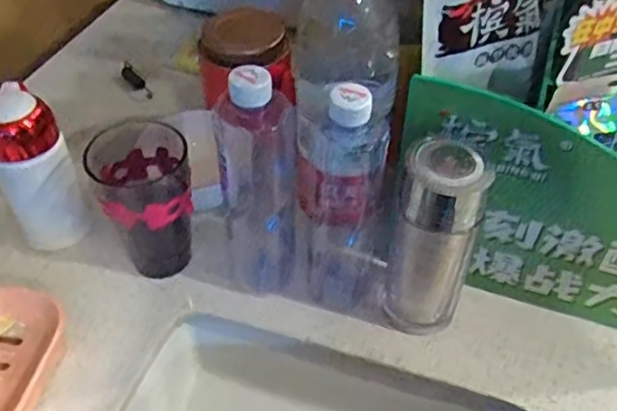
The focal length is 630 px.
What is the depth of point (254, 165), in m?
0.510
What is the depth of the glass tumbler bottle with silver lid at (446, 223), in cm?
54.0
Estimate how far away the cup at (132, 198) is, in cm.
58.7
